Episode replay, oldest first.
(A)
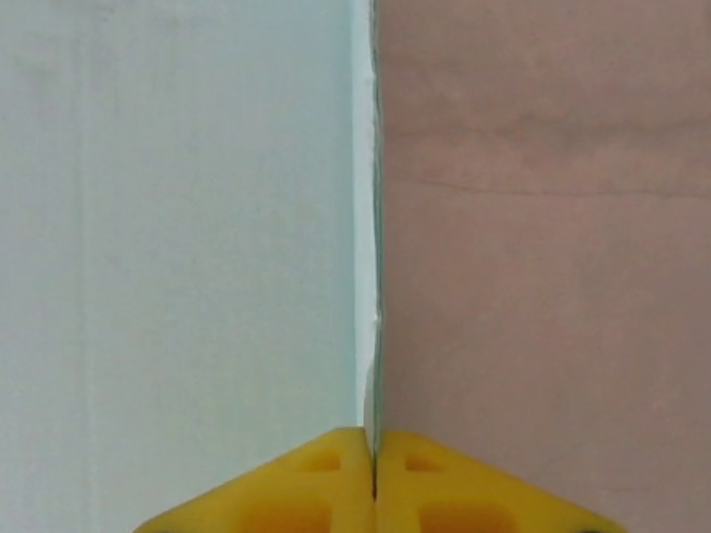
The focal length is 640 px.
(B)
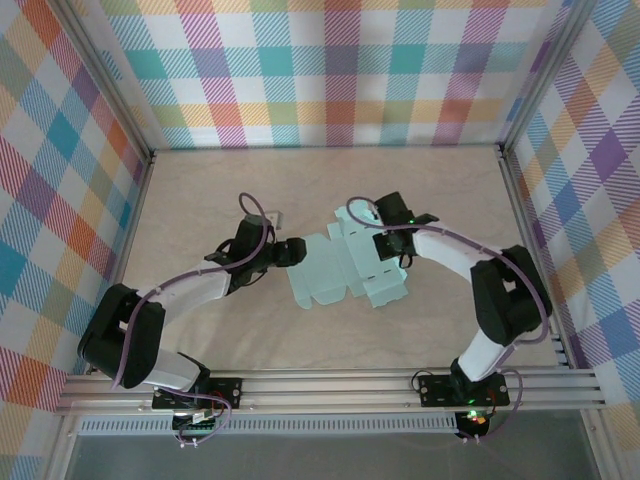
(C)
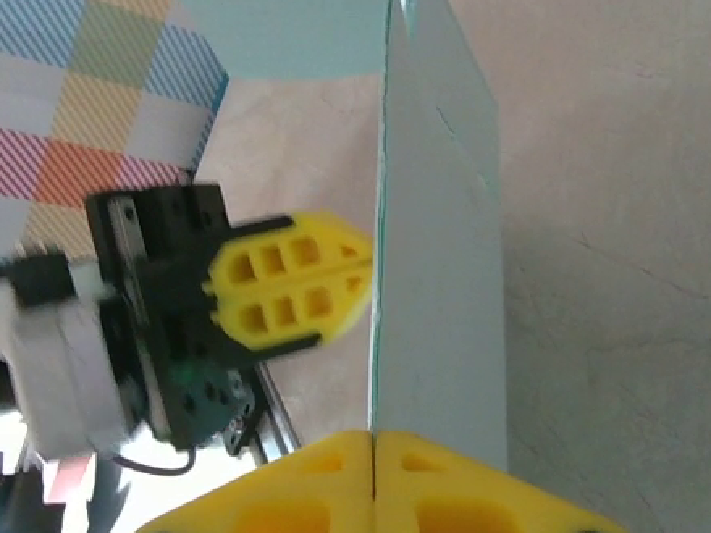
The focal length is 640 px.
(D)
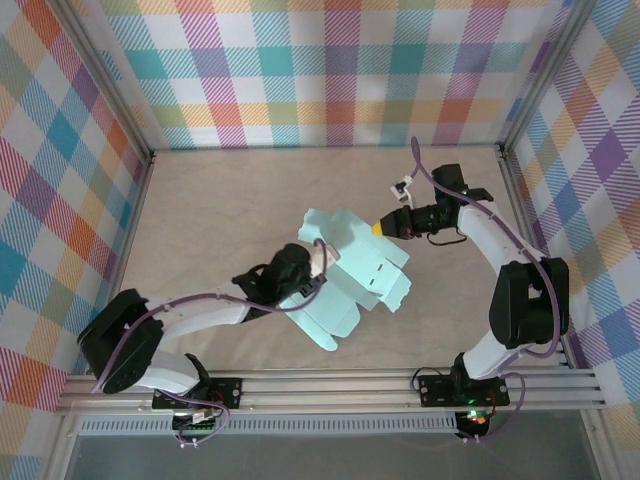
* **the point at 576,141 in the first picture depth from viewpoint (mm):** 148
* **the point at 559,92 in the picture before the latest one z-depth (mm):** 318
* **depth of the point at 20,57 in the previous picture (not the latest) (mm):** 684
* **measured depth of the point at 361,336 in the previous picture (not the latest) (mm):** 438
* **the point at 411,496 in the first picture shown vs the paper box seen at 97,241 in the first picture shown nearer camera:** point at 411,496 in the first picture shown
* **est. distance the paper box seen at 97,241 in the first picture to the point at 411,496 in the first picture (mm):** 95
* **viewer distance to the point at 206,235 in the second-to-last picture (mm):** 227
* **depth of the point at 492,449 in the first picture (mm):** 151
